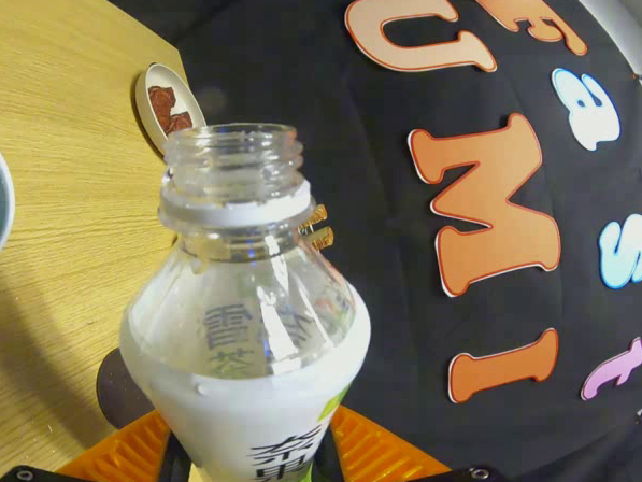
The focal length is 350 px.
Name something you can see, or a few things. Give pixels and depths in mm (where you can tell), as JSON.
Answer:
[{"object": "small round coaster", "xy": [168, 107], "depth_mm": 531}, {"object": "wooden table", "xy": [10, 61], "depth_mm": 206}, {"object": "clear plastic bottle", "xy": [246, 320]}, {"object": "black cloth wall", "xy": [311, 51], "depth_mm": 667}]

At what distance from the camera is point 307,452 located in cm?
9.2

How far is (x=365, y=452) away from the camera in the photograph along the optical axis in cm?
9.6

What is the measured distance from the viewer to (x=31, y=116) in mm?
244

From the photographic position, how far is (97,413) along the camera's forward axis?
0.232 meters

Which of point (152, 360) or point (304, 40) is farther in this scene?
point (304, 40)

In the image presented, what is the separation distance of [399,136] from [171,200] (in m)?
0.658

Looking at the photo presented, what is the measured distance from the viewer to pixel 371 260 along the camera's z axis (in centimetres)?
67.5

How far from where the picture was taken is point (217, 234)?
0.222 ft

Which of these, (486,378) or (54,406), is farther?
(486,378)

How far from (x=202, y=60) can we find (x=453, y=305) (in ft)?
2.689

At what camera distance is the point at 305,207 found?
3.03 inches

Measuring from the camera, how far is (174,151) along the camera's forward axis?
0.221ft

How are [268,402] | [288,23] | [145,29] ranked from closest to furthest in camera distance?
[268,402] → [145,29] → [288,23]

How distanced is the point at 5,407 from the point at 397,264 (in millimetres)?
644

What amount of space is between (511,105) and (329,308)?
2.534 feet

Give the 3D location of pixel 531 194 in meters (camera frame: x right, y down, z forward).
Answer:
(0.441, -0.113, 0.631)

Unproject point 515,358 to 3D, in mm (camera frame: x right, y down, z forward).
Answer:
(444, 282, 654)
